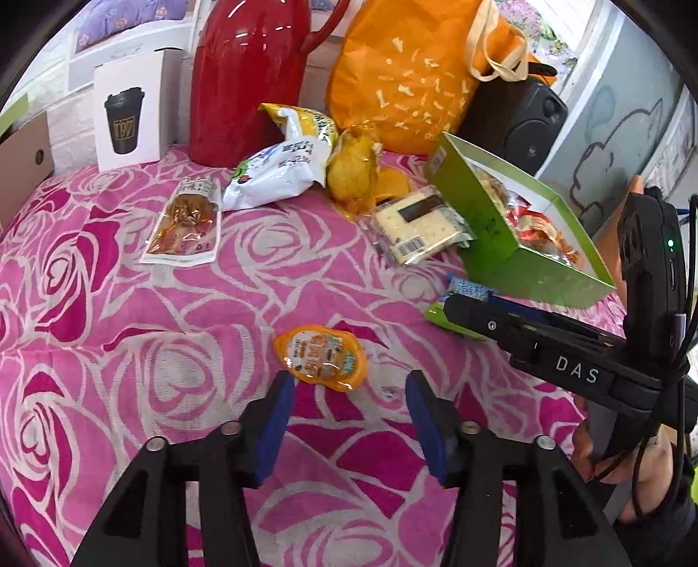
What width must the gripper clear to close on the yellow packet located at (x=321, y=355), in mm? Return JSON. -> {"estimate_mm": 31}
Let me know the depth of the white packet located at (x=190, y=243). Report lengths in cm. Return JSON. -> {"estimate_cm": 16.7}
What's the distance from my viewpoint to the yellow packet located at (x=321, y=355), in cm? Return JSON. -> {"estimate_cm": 13.8}
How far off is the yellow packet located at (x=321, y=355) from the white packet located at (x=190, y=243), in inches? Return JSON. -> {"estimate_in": 5.0}
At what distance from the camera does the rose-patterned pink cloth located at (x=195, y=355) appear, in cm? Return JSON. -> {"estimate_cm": 12.8}
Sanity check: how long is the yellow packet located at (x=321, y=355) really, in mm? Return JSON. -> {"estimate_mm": 52}
